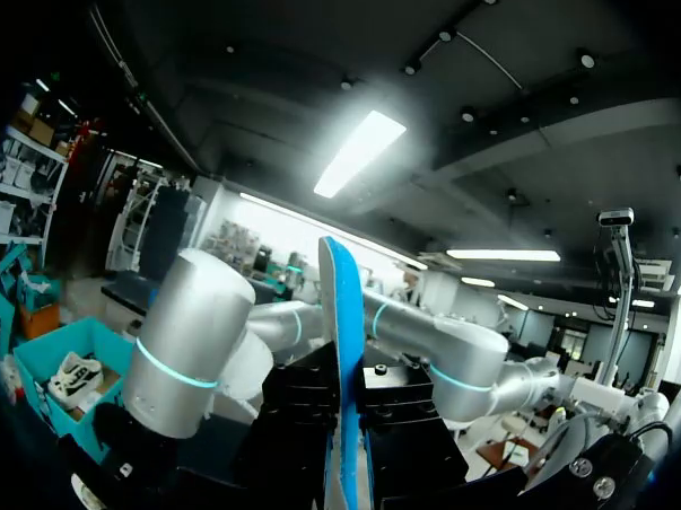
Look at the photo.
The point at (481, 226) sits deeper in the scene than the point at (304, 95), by 4.2 feet.
